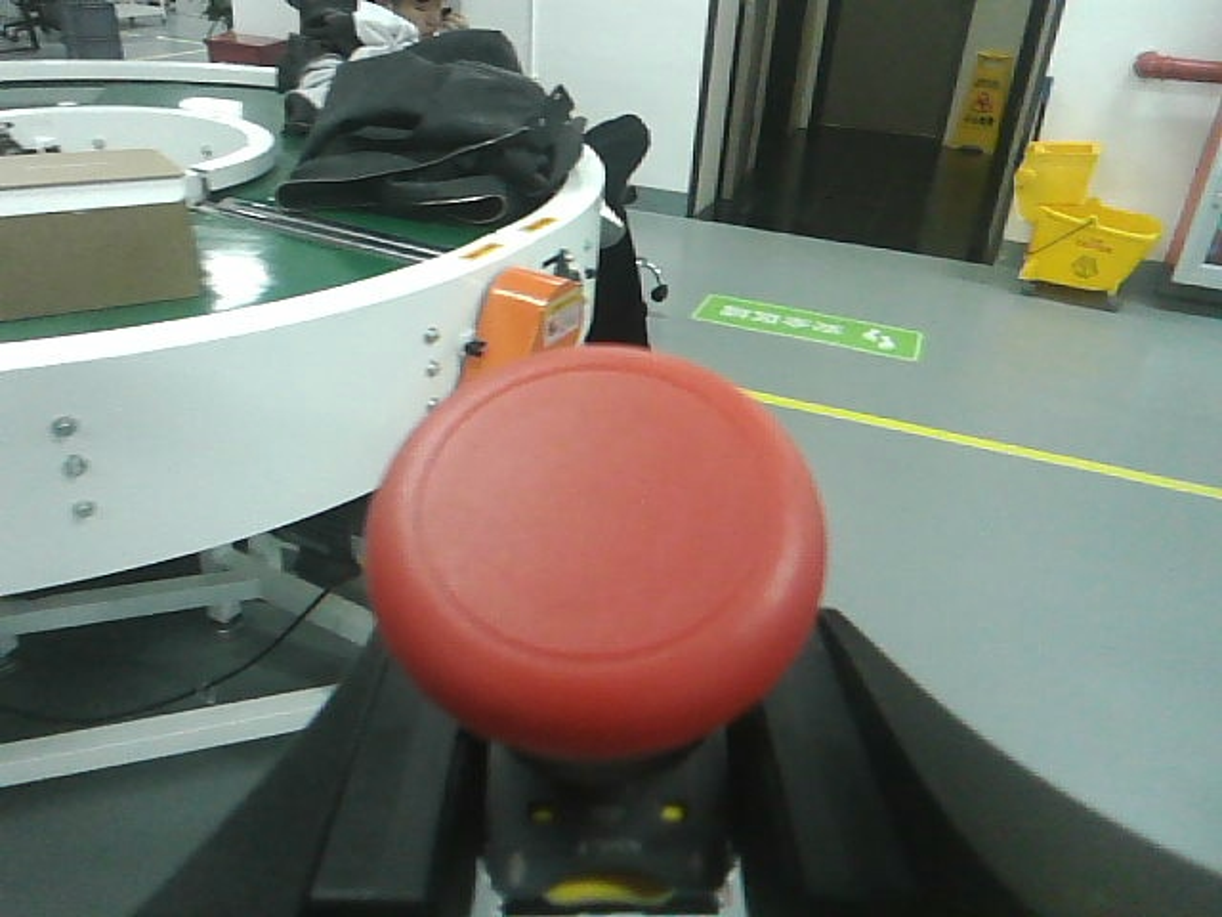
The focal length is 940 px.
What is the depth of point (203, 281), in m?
1.133
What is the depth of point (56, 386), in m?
0.800
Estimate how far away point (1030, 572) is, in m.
2.038
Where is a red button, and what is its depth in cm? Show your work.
Location: (596, 530)
Endpoints: (369, 553), (823, 553)
Size in pixels = 823 - 369 = 454 px
Real size ~ 3.7 cm
Distance from the camera = focal length * real size / size in pixels = 940 * 3.7 / 454 = 7.7 cm
